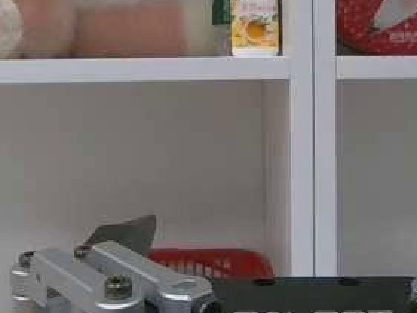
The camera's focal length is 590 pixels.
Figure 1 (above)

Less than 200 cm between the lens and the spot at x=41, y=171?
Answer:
yes
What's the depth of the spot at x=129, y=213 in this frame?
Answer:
72.8 cm
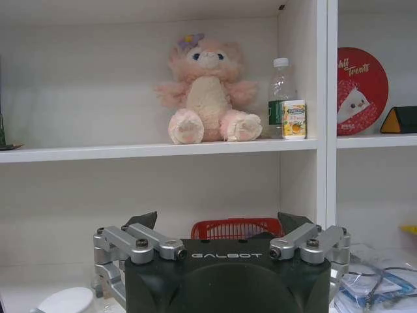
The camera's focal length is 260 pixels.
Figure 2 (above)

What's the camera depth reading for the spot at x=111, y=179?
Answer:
72.1 cm
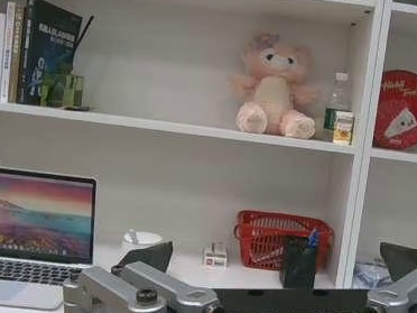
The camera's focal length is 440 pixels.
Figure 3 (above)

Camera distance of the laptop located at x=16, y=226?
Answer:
99.6 cm
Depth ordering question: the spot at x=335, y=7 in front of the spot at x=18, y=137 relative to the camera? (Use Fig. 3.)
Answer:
yes
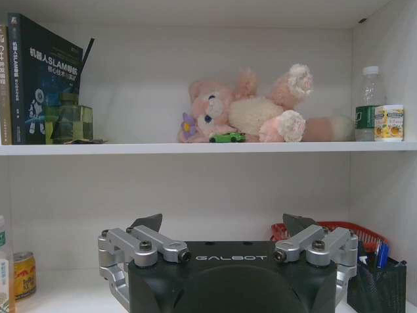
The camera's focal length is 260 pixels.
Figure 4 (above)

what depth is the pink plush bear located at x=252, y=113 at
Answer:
60.3 cm
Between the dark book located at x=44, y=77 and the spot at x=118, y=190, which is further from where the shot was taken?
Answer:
the spot at x=118, y=190
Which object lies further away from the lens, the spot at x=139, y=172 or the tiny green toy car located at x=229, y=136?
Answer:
the spot at x=139, y=172
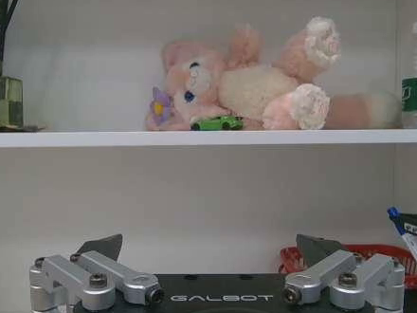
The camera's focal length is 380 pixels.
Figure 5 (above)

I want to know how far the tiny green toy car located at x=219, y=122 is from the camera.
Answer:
55.7 cm
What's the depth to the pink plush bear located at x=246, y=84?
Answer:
61.1 cm
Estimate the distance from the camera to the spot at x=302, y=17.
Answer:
73.3 cm
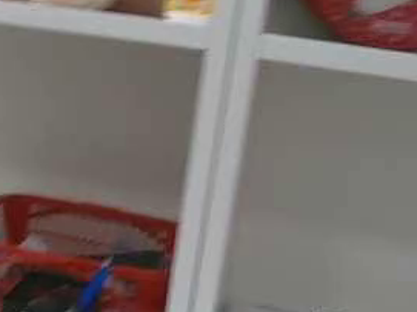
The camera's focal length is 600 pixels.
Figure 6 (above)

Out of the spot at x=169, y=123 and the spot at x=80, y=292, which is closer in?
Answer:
the spot at x=80, y=292
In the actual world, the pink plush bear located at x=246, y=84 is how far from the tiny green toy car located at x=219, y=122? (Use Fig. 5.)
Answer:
9.8 cm
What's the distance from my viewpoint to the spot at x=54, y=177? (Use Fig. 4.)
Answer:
70.3 cm
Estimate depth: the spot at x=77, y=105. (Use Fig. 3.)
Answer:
117.6 cm
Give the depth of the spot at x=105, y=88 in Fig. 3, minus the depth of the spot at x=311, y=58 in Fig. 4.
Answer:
54.5 cm
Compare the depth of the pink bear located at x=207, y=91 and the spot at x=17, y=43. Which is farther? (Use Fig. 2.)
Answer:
the spot at x=17, y=43
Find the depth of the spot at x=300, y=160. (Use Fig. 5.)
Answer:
75.2 cm
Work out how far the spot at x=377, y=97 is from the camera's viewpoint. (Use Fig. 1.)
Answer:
70.8 cm
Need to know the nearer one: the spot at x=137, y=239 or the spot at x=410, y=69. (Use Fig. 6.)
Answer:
the spot at x=410, y=69
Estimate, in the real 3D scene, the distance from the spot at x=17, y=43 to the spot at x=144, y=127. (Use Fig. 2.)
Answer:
40.4 cm
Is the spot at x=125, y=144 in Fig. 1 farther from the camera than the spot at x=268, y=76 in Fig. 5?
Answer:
yes
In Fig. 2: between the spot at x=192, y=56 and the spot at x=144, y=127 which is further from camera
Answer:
the spot at x=144, y=127
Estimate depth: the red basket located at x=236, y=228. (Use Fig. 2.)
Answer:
73.0 cm
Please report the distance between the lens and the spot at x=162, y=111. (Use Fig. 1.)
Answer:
70.8 cm
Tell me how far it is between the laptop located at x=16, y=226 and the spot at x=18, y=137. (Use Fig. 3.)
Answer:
39.3 cm
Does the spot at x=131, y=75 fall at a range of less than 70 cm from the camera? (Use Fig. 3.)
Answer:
no
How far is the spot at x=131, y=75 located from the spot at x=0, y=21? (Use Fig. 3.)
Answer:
34.2 cm
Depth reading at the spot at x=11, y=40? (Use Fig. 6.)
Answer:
71.8 cm
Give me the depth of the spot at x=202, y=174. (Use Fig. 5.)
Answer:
73.1 cm
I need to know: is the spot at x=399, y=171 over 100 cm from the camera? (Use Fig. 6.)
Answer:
no
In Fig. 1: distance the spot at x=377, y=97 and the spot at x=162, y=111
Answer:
26.5 cm
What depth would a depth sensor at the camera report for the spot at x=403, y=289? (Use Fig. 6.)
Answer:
72.1 cm
